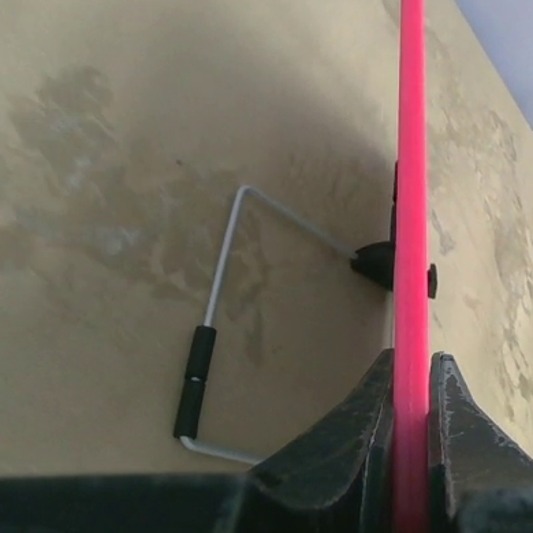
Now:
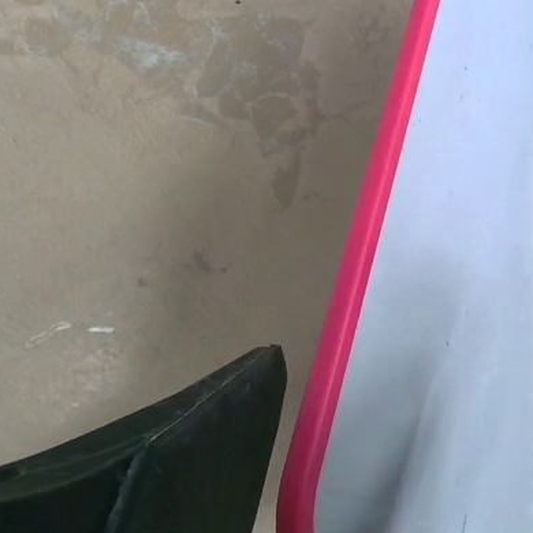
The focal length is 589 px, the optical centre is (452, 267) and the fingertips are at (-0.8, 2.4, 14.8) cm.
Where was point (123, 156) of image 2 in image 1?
[114, 362]
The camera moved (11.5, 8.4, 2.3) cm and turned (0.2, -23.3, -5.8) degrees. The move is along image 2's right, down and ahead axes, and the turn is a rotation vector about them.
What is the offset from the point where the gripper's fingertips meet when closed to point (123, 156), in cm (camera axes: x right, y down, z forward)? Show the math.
Same point in image 1: (114, 362)
Lens distortion: small
Corrected for the turn = (114, 362) rotated by (-0.2, 23.3, 5.8) degrees = (377, 333)
Shift in x = 377 − 123 = 254 px
Pixels from centre = 377 − 452 = -75 px
Depth = (focal length × move right − pixels from centre × move ahead) ÷ shift = (589 × 11.5 − (-75) × 2.3) ÷ 254 = (6773.5 − (-172.5)) ÷ 254 = 6946 ÷ 254 = 27.3 cm
Right of the camera ≈ -15.4 cm
Down from the camera ≈ -5.2 cm
From the fingertips = (right, down, depth) − fingertips = (-15.4, -5.2, 27.3) − (-0.8, 2.4, 14.8) = (-14.6, -7.6, 12.5) cm
Would the fingertips close on that exact spot? no
